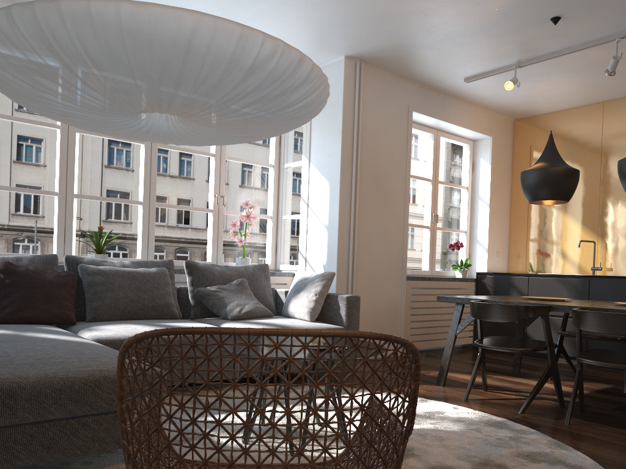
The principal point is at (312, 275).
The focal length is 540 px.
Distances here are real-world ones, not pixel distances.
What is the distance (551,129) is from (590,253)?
1537 millimetres

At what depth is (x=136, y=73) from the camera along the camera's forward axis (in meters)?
1.84

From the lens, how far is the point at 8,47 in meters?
1.81

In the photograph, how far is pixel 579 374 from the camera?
3.30 meters

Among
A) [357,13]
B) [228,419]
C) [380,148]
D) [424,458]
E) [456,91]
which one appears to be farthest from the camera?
[456,91]

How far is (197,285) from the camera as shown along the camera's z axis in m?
4.34

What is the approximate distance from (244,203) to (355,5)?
200cm

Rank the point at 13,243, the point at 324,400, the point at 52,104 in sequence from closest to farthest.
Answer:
1. the point at 324,400
2. the point at 52,104
3. the point at 13,243

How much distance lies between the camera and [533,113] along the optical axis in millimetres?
6408

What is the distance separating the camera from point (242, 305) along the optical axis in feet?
13.8

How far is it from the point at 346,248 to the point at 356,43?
5.83 ft

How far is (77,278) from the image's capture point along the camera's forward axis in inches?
146

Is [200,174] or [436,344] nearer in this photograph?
[436,344]

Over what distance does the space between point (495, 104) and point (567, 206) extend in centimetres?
142

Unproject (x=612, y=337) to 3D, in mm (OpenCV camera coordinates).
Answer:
(2279, 475, 4117)

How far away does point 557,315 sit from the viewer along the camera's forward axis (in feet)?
18.0

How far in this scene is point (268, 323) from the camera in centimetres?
396

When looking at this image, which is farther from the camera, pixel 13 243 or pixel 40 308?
pixel 13 243

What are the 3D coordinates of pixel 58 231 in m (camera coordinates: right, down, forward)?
(-2.02, -0.35, 4.29)

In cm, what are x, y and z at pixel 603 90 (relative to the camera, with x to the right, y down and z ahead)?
(297, -189, 554)

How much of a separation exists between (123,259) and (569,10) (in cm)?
397

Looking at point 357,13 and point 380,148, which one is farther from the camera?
point 380,148

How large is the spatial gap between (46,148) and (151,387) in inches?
2301
